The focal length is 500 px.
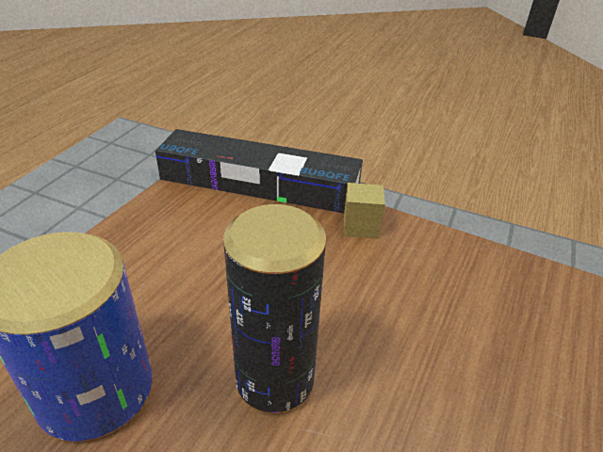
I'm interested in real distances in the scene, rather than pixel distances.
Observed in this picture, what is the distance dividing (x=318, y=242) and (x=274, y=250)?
2.3cm

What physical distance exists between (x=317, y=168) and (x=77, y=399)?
293 millimetres

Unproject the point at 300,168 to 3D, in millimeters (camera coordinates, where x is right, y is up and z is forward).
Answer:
(-1, 56, 482)

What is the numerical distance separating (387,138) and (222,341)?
1744 millimetres

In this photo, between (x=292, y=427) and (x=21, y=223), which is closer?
(x=292, y=427)

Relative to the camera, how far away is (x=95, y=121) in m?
2.03

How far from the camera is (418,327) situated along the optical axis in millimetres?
381

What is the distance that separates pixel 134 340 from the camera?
0.29m

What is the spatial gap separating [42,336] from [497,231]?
39.5 cm

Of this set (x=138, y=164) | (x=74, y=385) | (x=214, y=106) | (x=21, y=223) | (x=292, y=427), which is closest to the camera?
(x=74, y=385)

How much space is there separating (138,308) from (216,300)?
60mm

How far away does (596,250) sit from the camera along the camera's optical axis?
460mm

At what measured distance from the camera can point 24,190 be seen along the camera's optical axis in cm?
50.2

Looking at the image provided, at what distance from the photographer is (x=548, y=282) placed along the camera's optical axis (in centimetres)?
42.4

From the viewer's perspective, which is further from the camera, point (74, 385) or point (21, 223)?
point (21, 223)

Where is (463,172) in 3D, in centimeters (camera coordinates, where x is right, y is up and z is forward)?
(59.3, 19.5, 182.8)

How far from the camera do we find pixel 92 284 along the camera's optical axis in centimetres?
25.5

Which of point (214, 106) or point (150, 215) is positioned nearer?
point (150, 215)

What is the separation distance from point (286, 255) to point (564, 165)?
1.95 meters

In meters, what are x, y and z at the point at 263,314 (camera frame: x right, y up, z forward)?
(-0.020, -0.046, 0.258)

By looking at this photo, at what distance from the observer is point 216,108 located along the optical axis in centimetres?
216.1

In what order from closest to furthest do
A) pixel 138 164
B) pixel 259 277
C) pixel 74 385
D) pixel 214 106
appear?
pixel 259 277
pixel 74 385
pixel 138 164
pixel 214 106

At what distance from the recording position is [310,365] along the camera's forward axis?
0.30 metres
